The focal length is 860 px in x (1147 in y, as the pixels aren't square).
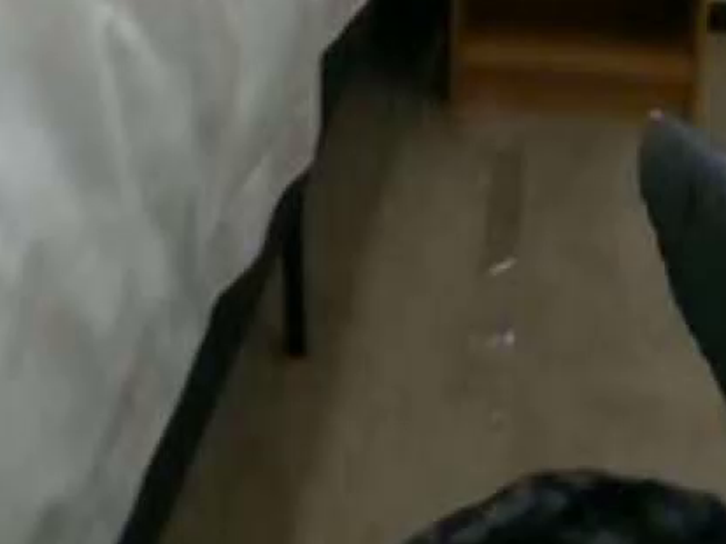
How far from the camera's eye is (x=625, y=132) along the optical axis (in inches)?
56.75

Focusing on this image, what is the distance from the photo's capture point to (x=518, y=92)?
60.13 inches

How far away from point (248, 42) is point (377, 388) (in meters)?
0.56

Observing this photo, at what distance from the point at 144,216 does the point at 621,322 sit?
2.720ft

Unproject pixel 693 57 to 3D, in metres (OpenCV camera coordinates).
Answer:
(0.529, -0.267, 1.459)

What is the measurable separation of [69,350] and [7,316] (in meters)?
0.04

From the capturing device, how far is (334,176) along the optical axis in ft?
4.41

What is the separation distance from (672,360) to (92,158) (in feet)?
2.83

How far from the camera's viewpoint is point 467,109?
4.977 feet

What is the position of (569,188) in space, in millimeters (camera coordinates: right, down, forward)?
(294, -96, 1308)

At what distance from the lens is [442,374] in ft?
3.29

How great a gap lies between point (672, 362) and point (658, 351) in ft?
0.07

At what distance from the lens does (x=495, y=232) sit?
122.5 centimetres

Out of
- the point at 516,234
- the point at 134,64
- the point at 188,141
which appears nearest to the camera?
the point at 134,64

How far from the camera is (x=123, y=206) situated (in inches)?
12.59

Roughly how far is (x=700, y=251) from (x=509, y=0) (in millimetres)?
1649

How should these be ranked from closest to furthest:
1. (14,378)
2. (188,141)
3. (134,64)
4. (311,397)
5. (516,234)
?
(14,378) → (134,64) → (188,141) → (311,397) → (516,234)

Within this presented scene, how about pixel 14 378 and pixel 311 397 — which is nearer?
pixel 14 378

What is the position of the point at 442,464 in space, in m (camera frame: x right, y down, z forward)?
(0.074, 0.140, 0.897)

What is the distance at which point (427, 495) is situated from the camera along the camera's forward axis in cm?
86.4

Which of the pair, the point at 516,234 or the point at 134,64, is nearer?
the point at 134,64

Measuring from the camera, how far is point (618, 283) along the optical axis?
1.14 meters
